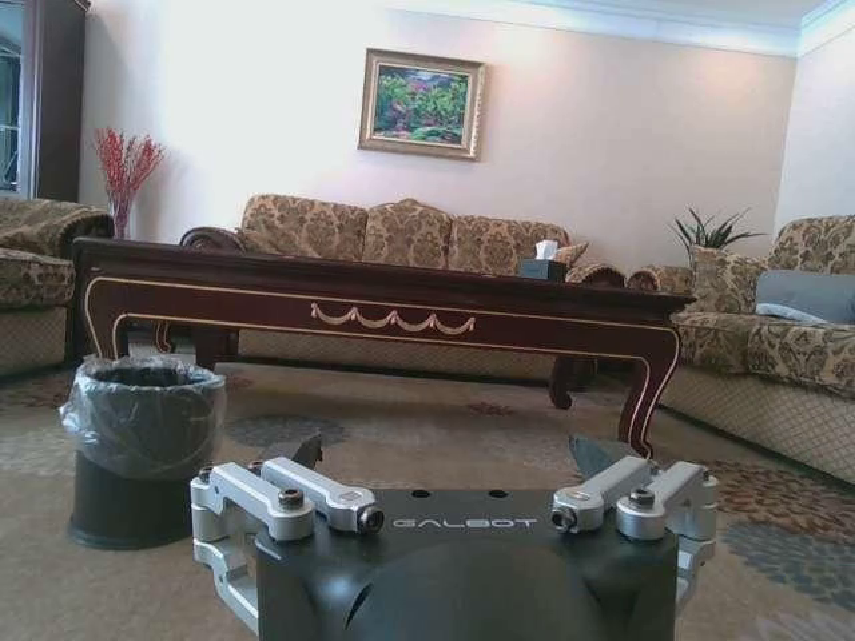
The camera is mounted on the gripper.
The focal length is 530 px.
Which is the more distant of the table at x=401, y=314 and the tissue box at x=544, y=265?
I'd go with the tissue box.
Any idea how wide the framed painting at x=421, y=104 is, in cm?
About 80.1 cm across.
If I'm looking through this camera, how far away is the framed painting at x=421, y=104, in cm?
348.4 cm or so.
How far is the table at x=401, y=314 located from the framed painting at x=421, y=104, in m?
I get 2.489 m.
